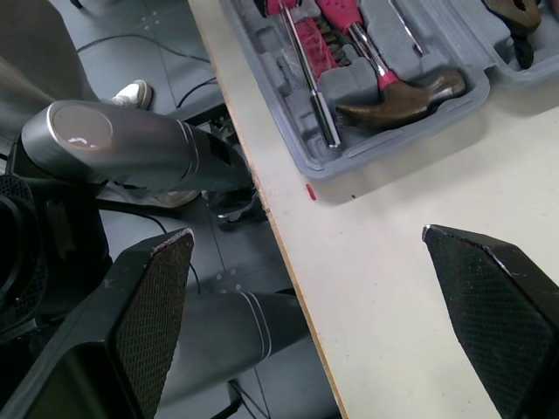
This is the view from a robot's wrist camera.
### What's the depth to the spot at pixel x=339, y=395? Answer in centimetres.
19.0cm

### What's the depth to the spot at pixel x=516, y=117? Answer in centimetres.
19.9cm

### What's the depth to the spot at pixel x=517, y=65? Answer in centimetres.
19.7cm

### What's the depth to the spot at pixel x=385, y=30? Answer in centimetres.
21.7cm

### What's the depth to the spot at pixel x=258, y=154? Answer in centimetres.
23.1cm

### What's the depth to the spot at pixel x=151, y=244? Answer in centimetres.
8.3cm

